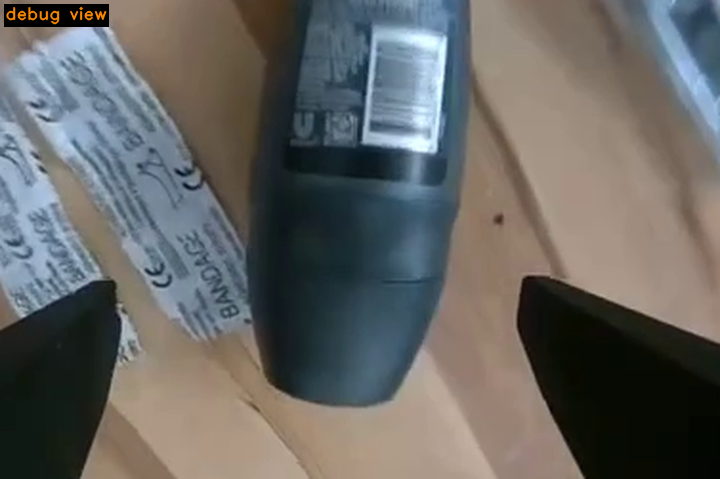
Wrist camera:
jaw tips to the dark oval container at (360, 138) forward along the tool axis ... 25 millimeters
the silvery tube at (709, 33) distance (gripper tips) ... 112 millimeters
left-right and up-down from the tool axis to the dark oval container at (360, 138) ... right: 7 millimeters and up: 22 millimeters
